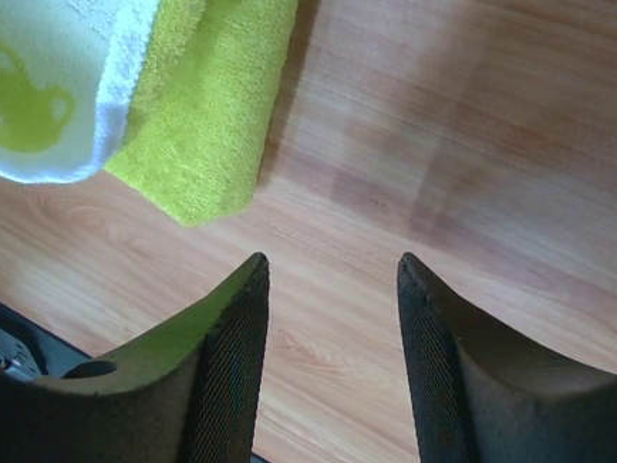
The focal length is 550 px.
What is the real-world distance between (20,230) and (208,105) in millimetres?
210

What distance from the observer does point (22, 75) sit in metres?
0.133

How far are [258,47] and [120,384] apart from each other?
79 mm

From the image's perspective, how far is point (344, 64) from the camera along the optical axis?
4.99 inches

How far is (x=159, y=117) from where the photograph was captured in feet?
0.469

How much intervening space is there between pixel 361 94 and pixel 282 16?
0.090ft

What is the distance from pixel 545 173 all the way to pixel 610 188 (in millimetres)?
14

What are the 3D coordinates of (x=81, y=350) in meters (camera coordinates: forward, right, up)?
(0.396, -0.157, -0.082)

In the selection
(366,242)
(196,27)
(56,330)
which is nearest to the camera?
(196,27)

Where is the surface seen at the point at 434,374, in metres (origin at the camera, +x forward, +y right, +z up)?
(0.093, 0.021, -0.024)

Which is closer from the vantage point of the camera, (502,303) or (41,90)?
(41,90)

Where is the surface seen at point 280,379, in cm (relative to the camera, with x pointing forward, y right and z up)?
(26.9, -1.3, -7.0)

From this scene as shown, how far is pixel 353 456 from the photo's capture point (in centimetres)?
29.2

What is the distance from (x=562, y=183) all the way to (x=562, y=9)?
0.134 feet

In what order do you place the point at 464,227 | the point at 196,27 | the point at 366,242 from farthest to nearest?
the point at 366,242 > the point at 464,227 > the point at 196,27

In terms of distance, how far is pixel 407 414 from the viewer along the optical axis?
0.761 ft

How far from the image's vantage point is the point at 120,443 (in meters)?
0.054

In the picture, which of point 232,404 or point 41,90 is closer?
point 232,404

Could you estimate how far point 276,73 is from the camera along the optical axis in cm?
12.7

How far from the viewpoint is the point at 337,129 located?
142mm

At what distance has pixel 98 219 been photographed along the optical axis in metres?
0.245

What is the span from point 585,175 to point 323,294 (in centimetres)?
10.6

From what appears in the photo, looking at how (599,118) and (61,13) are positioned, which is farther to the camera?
(61,13)
